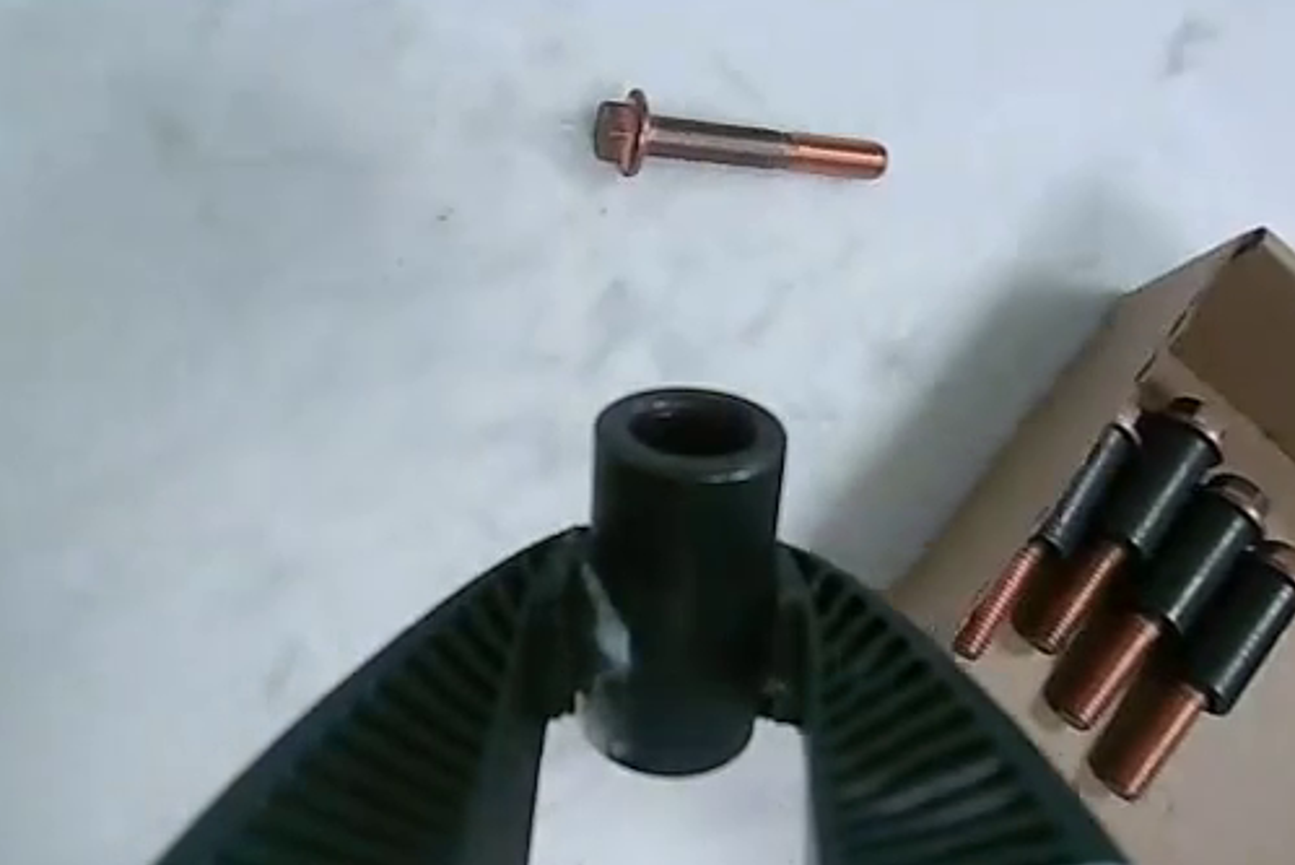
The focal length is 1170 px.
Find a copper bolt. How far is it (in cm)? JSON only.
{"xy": [738, 149], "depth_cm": 27.8}
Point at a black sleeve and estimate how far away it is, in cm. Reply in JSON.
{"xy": [686, 474], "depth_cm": 11.4}
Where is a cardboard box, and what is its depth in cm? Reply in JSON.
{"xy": [1244, 305], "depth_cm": 27.6}
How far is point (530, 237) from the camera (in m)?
0.27
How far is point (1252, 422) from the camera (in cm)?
30.4
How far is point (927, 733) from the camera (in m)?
0.10
